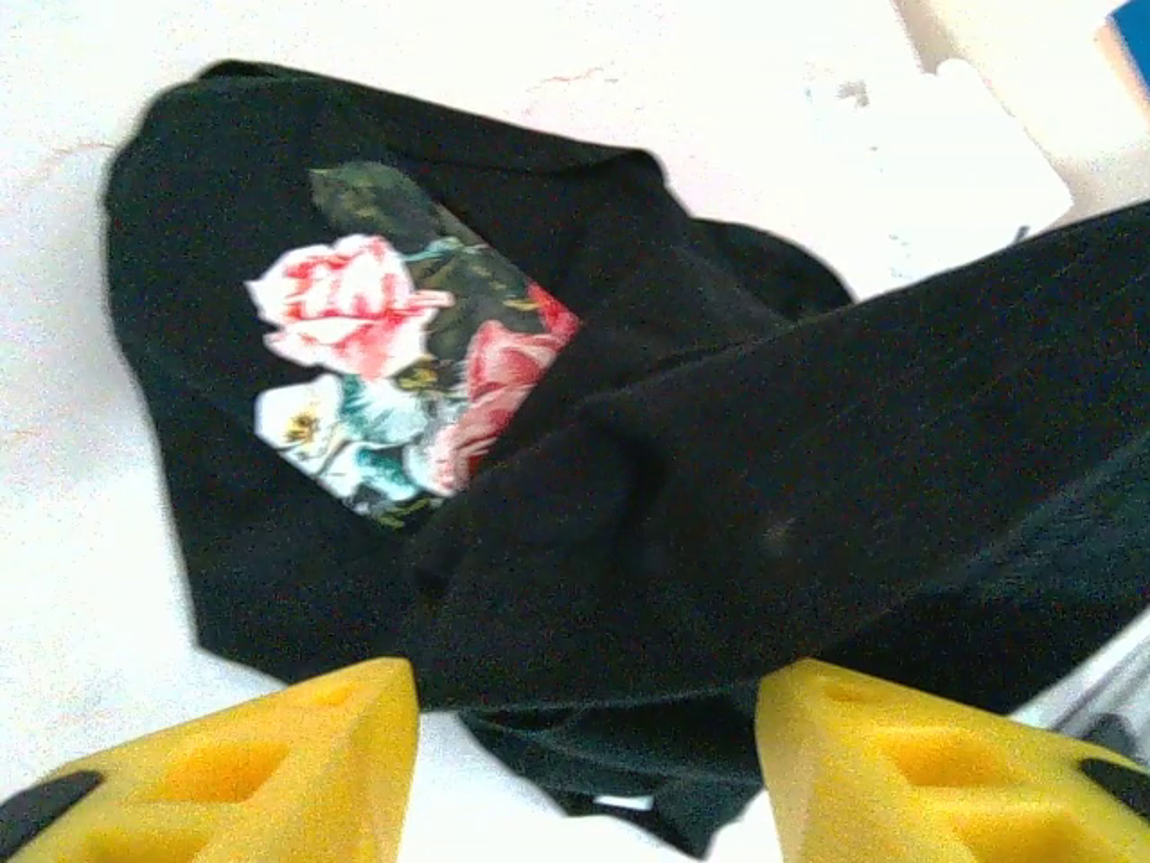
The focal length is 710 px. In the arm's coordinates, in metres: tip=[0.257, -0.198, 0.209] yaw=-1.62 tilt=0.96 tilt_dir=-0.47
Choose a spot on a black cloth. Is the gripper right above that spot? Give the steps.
Black cloth: at (760, 471)
Spot straight below the gripper: (587, 693)
Offset right in the picture ≈ 0.005 m
Offset up in the picture ≈ 0.022 m
Picture right, in the arm's axes = (cos(yaw), sin(yaw)) = (cos(-1.62), sin(-1.62)) = (-0.049, -0.999)
Picture up, in the arm's axes = (-sin(yaw), cos(yaw)) = (0.999, -0.049)
Move = offset right × picture right + offset up × picture up = 0.005 × (-0.049, -0.999) + 0.022 × (0.999, -0.049) = (0.022, -0.006) m
Goal = tip + move = (0.257, -0.198) + (0.022, -0.006) = (0.279, -0.204) m
Length of the move = √(0.022² + (-0.006)²) = 0.023 m
Lined up (within 0.02 m)? 0.023 ≥ 0.02, so no
